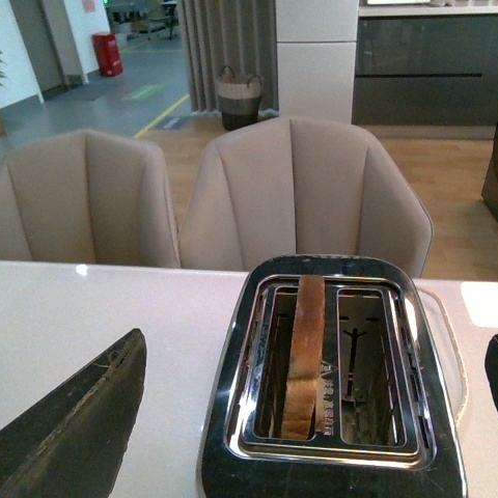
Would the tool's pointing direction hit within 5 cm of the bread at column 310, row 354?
no
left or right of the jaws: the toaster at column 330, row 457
right
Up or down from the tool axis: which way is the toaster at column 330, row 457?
down
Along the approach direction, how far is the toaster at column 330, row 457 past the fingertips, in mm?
63 mm
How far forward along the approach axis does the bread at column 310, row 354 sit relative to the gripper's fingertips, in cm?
11.0 cm
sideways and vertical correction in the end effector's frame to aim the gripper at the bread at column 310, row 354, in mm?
right by 10 mm, then down by 108 mm
